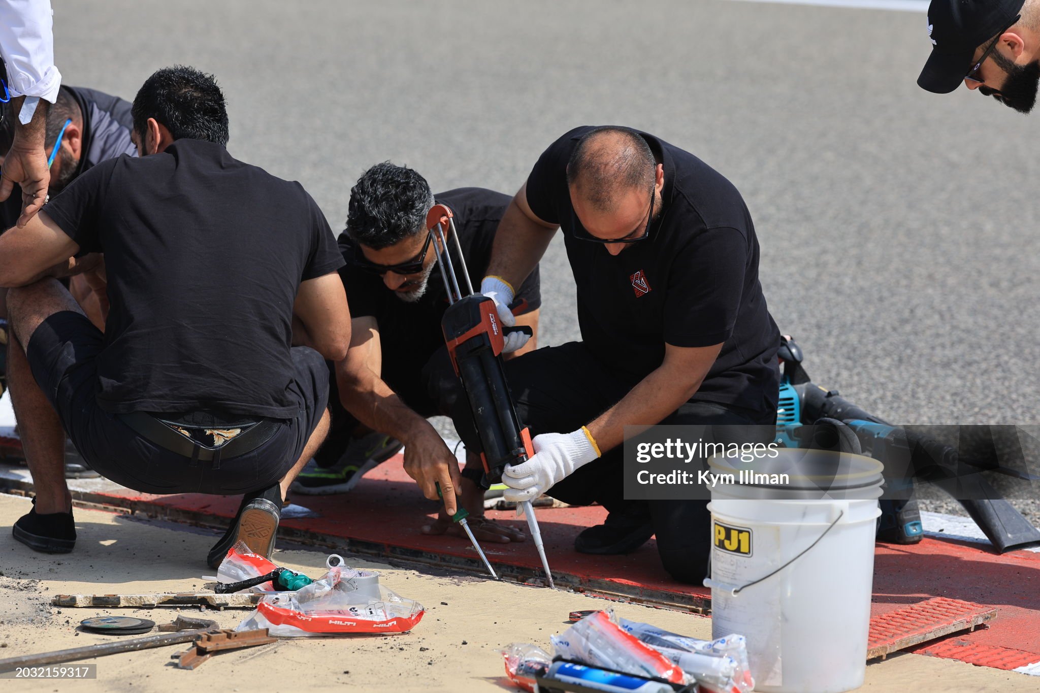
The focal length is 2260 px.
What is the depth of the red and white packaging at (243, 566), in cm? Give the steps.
Edges: (217, 572), (273, 588)
Real size ≈ 16.6 cm
Apparent size = √((273 − 217)² + (588 − 572)²) = 58 px
Distance = focal length × real size / apparent size = 2260 × 16.6 / 58 = 646.8 cm
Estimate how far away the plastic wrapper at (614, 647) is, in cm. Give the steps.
Edges: (551, 643), (693, 678)
Real size ≈ 31.6 cm
Apparent size = √((693 − 551)² + (678 − 643)²) = 146 px
Distance = focal length × real size / apparent size = 2260 × 31.6 / 146 = 489.2 cm
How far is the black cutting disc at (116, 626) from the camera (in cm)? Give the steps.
Edges: (78, 625), (154, 625)
Real size ≈ 18.9 cm
Apparent size = 154 − 78 = 76 px
Distance = focal length × real size / apparent size = 2260 × 18.9 / 76 = 562.0 cm
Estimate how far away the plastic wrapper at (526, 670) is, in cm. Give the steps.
Edges: (503, 648), (546, 669)
Real size ≈ 10.7 cm
Apparent size = √((546 − 503)² + (669 − 648)²) = 48 px
Distance = focal length × real size / apparent size = 2260 × 10.7 / 48 = 503.8 cm
